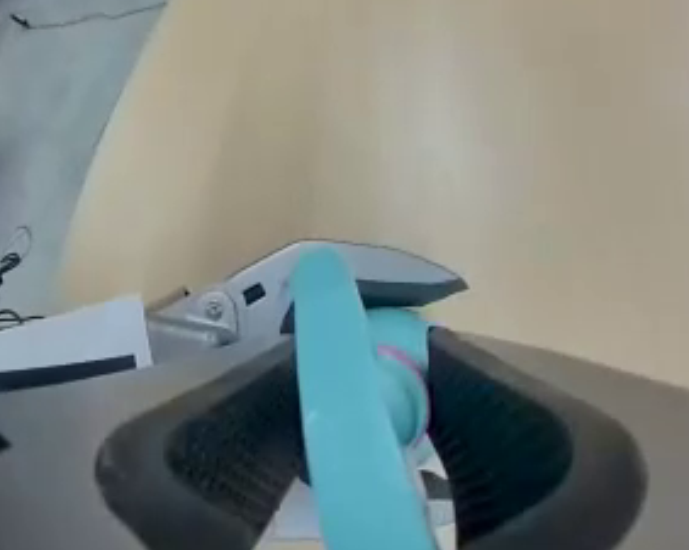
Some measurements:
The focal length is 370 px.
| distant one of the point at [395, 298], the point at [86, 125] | the point at [86, 125] |
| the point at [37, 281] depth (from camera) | 1.18 m |
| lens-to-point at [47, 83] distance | 1.44 m |
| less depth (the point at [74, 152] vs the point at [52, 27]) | the point at [74, 152] |
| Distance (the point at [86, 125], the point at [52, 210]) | 0.40 m |
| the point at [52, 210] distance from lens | 1.23 m |
